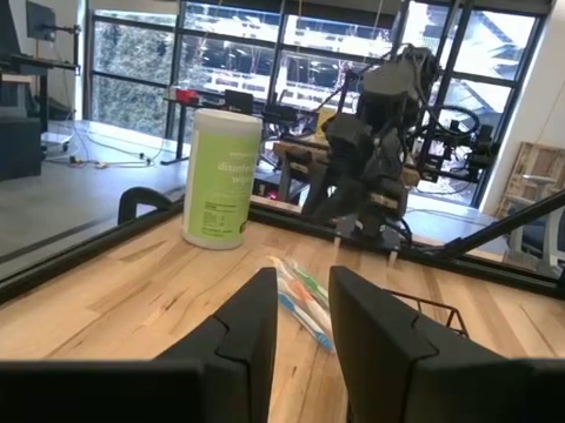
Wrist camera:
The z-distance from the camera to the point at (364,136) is 47.1 cm.
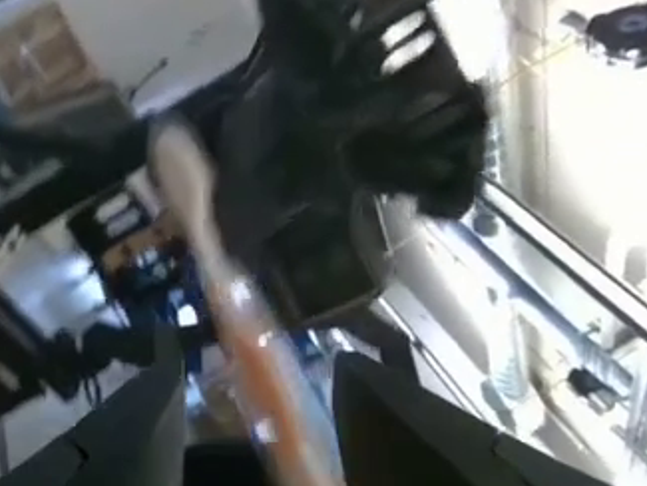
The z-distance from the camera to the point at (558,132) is 353.6 cm.
